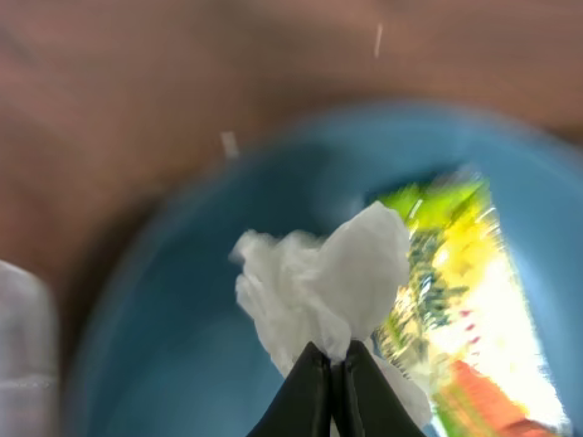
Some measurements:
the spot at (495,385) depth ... 143mm
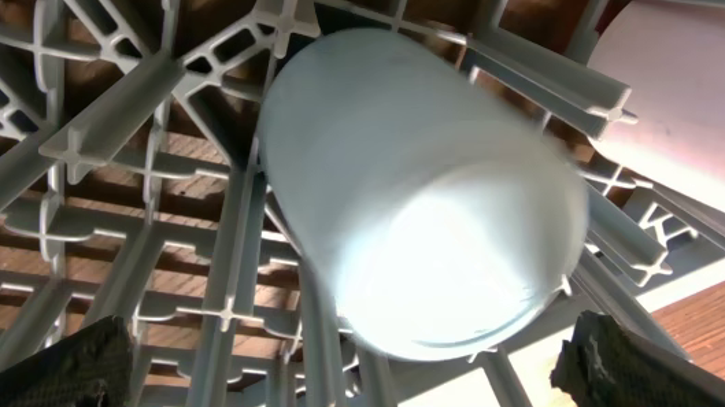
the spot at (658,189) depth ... 206mm
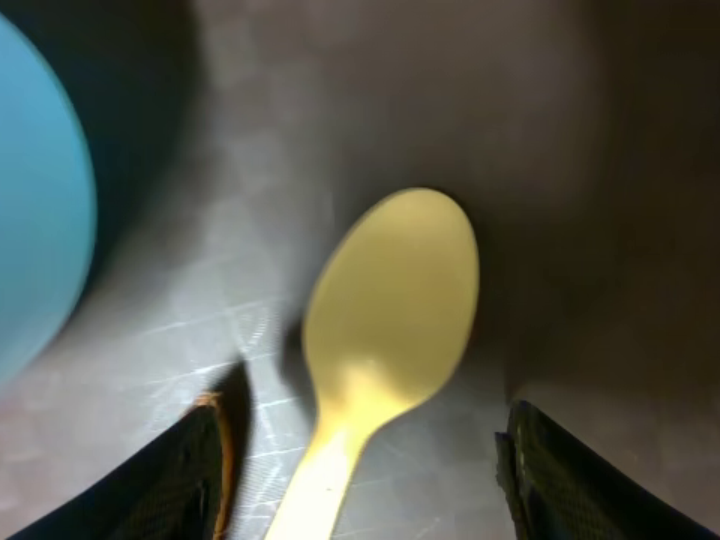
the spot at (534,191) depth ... 107mm
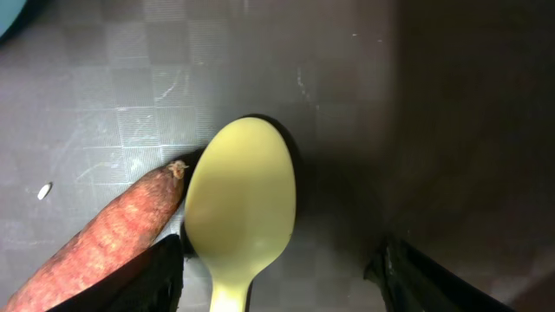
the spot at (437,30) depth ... 82mm
